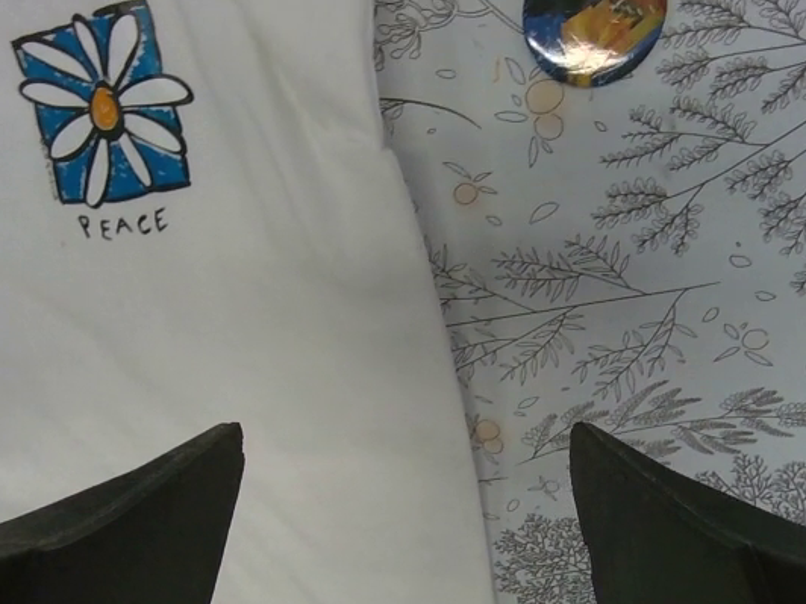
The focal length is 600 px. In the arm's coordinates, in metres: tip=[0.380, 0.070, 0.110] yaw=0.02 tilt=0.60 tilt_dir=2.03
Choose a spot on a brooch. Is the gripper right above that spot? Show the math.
Brooch: pixel (594, 14)
Going straight down, the gripper lands at: (476, 332)
Gap right in the picture ~ 0.035 m
Gap up in the picture ~ 0.110 m
Picture right, in the arm's axes = (cos(yaw), sin(yaw)) = (cos(0.02), sin(0.02)) = (1.000, 0.020)
Picture up, in the arm's axes = (-sin(yaw), cos(yaw)) = (-0.020, 1.000)
Move = gap right * picture right + gap up * picture up = 0.035 * (1.000, 0.020) + 0.110 * (-0.020, 1.000) = (0.033, 0.111) m
Goal = tip + move = (0.380, 0.070) + (0.033, 0.111) = (0.413, 0.181) m
Distance to move = sqrt(0.033**2 + 0.111**2) = 0.116 m
Lined up (within 0.02 m)? 0.116 >= 0.02, so no
